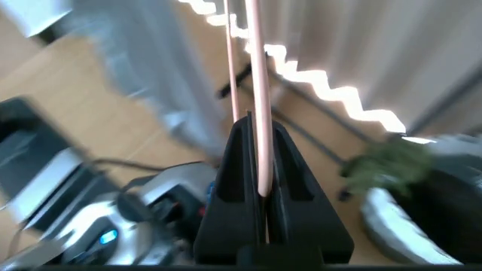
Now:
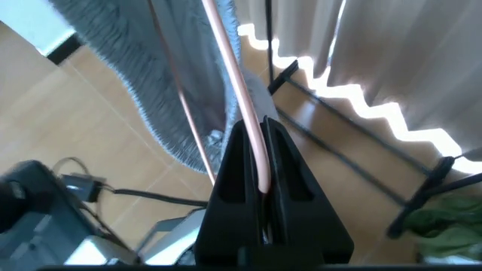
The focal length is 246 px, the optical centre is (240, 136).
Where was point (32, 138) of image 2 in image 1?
hidden
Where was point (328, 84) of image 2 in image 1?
[298, 69]
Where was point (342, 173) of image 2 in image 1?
[303, 147]
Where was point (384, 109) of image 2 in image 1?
[342, 92]
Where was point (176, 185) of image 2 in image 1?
[153, 156]
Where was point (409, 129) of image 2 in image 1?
[362, 109]
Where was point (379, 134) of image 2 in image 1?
[338, 114]
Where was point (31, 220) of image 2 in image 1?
[16, 138]
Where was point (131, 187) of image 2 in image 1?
[110, 158]
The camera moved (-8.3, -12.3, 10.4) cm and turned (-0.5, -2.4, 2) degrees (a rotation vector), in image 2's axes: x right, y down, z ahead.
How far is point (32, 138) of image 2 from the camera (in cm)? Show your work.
Same point in image 1: hidden, so can't triangulate
Depth: about 139.2 cm
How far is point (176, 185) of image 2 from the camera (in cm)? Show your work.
Same point in image 1: (153, 156)
Lens distortion: small
With the camera's turn undone = (153, 156) rotated by (0.5, 2.4, -2) degrees = (165, 156)
Shift in y = 156 - 185 = -29 px
Pixels from centre = 156 - 136 = 20 px
Depth = (focal length * move down - pixels from centre * move ahead) / shift = (246 * (-12.3) - 20 * 10.4) / (-29) = (-3025.8 - 208) / (-29) = -3233.8 / (-29) = 111.5 cm
